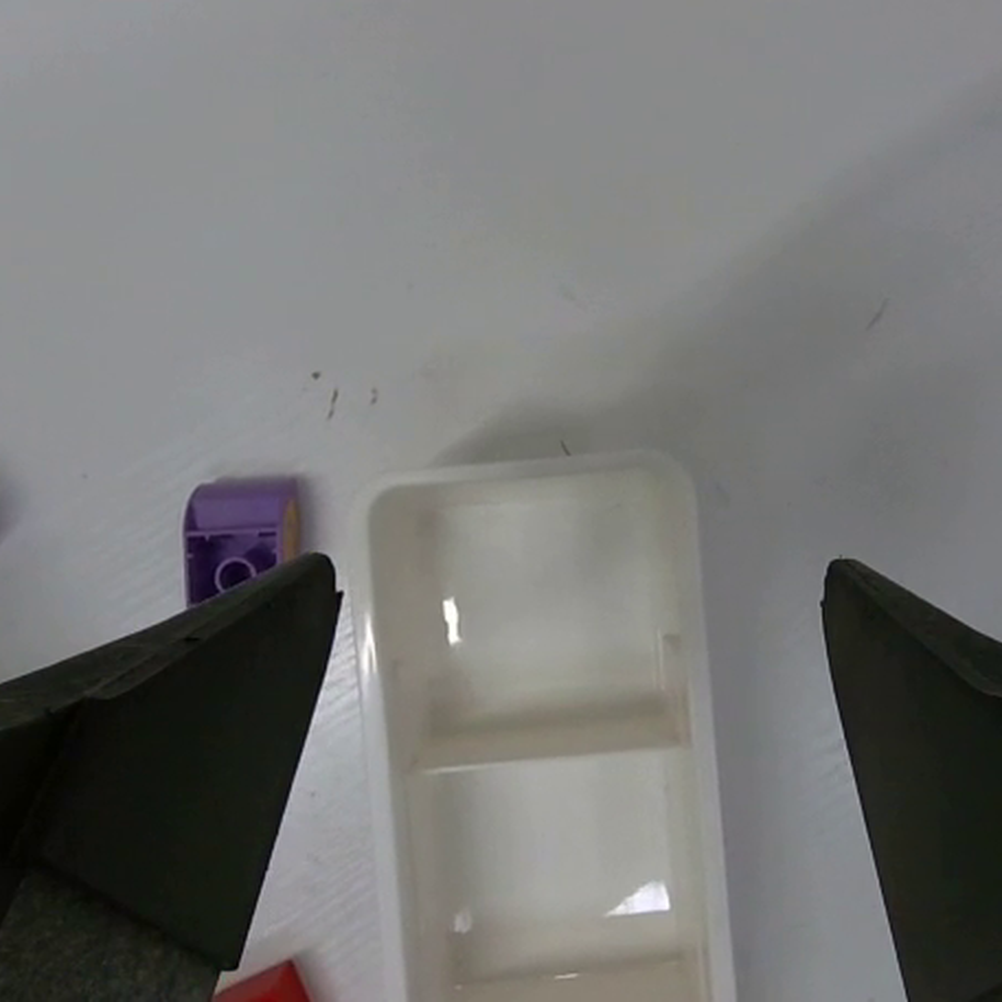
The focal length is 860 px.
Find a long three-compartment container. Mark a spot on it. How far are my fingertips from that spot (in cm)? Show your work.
Where the fingertips would meet: at (575, 580), depth ≈ 14.9 cm
Long three-compartment container: at (538, 689), depth ≈ 30.0 cm
Ahead = object depth − fingertip depth = 30.0 − 14.9 = 15.1 cm
Right of the fingertips ≈ -1.9 cm
Down from the fingertips ≈ 5.7 cm
Total distance = √(ahead² + right² + down²) = √(15.1² + (-1.9)² + 5.7²) = 16.3 cm
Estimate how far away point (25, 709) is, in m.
0.081
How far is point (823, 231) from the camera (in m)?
0.313
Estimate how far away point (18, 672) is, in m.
0.293
